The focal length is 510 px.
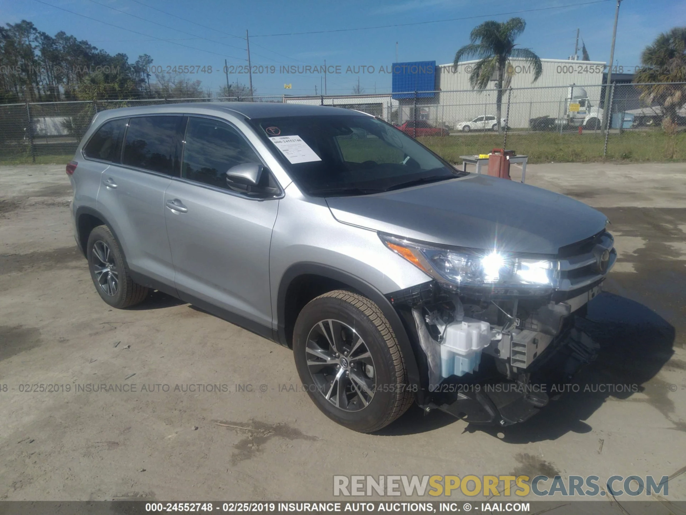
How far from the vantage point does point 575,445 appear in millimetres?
2943

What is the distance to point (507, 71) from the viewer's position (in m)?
30.8

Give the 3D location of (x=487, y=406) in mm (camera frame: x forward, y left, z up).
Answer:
(2662, -760, -779)

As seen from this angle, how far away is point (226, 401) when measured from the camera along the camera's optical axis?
11.4 ft

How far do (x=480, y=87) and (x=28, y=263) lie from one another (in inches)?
1172

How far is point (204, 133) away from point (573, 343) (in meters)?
2.94

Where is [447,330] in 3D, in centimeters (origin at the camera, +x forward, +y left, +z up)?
(256, -53, -37)

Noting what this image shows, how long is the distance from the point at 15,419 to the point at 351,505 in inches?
90.8

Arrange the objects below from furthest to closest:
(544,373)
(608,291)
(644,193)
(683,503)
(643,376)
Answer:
1. (644,193)
2. (608,291)
3. (643,376)
4. (544,373)
5. (683,503)

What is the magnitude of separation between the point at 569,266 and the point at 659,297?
3.03 m

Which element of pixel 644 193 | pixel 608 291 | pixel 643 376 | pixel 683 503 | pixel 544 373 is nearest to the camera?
pixel 683 503

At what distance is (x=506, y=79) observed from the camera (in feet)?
104

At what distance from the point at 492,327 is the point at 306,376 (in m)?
1.23

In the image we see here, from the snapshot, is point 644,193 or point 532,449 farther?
point 644,193

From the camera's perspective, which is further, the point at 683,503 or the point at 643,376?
the point at 643,376

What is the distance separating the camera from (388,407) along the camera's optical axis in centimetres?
277

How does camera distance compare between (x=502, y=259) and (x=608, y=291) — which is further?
(x=608, y=291)

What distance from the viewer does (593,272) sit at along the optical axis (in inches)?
115

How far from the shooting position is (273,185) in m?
3.25

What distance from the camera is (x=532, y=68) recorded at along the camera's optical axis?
32.8m

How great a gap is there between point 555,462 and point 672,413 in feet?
3.33

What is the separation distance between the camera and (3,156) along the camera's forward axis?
19.4 m

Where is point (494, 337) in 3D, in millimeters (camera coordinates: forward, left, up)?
(2604, -777, -408)
